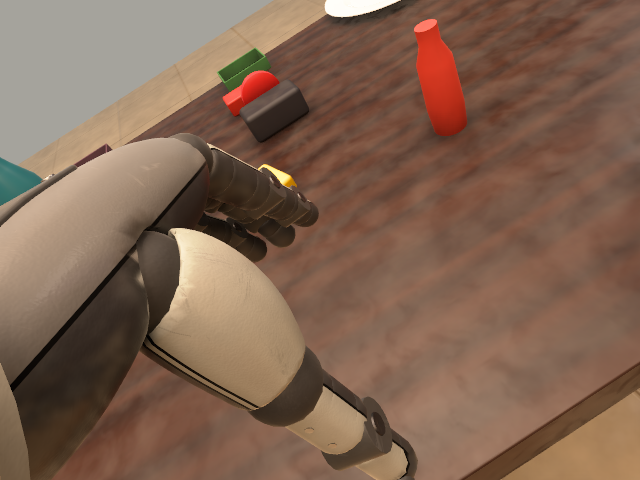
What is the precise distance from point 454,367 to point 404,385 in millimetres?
42

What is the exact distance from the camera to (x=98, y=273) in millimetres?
63

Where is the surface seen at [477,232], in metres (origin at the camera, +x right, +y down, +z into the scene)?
(0.152, -0.007, 0.425)

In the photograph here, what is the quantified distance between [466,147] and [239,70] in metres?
0.62

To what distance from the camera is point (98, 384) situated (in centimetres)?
5.9

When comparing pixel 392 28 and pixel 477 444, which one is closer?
pixel 477 444

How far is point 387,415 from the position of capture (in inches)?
13.65

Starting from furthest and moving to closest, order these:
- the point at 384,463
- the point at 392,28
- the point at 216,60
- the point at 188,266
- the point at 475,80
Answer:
1. the point at 216,60
2. the point at 392,28
3. the point at 475,80
4. the point at 384,463
5. the point at 188,266

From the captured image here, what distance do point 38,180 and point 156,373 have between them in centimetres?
36.1

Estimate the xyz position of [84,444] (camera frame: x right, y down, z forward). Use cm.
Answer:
(-24.4, 21.2, 45.6)

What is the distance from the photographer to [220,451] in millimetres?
387

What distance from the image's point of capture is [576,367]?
314 millimetres

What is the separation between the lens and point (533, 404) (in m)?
0.31

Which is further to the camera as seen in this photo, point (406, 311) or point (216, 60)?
point (216, 60)

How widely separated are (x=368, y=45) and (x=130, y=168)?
0.79m

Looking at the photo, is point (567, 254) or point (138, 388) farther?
point (138, 388)

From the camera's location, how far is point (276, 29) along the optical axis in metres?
3.37

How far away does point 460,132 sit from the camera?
0.53 metres

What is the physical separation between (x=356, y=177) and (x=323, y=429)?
1.559 ft

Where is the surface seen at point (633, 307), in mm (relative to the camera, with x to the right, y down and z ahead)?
(231, 50, 324)

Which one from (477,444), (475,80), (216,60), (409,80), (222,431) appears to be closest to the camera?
(477,444)

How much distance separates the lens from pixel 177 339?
7.5 cm

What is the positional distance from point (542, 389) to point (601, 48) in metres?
0.43
